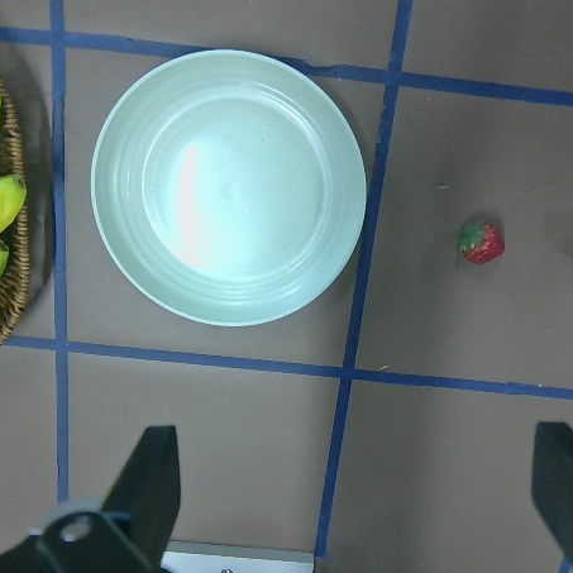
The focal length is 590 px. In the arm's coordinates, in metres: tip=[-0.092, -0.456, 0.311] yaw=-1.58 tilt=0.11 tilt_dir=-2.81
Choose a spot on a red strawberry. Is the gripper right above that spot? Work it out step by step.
Red strawberry: at (481, 237)
Going straight down, the gripper lands at: (321, 222)
Gap right in the picture ≈ 0.118 m
Gap up in the picture ≈ -0.012 m
Picture right, in the arm's axes = (cos(yaw), sin(yaw)) = (cos(-1.58), sin(-1.58)) = (-0.009, -1.000)
Picture up, in the arm's axes = (-sin(yaw), cos(yaw)) = (1.000, -0.009)
Move = gap right · picture right + gap up · picture up = 0.118 · (-0.009, -1.000) + (-0.012) · (1.000, -0.009) = (-0.013, -0.118) m
New position = tip + move = (-0.092, -0.456) + (-0.013, -0.118) = (-0.105, -0.574) m
Distance to move = √((-0.013)² + (-0.118)²) = 0.119 m
Lined up (within 0.02 m)? 0.119 ≥ 0.02, so no
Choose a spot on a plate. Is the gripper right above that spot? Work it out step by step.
Plate: at (230, 185)
Going straight down, the gripper lands at: (321, 222)
Gap right in the picture ≈ -0.066 m
Gap up in the picture ≈ 0.029 m
Picture right, in the arm's axes = (cos(yaw), sin(yaw)) = (cos(-1.58), sin(-1.58)) = (-0.009, -1.000)
Picture up, in the arm's axes = (-sin(yaw), cos(yaw)) = (1.000, -0.009)
Move = gap right · picture right + gap up · picture up = -0.066 · (-0.009, -1.000) + 0.029 · (1.000, -0.009) = (0.030, 0.066) m
New position = tip + move = (-0.092, -0.456) + (0.030, 0.066) = (-0.062, -0.390) m
Distance to move = √(0.030² + 0.066²) = 0.072 m
Lined up (within 0.02 m)? 0.072 ≥ 0.02, so no
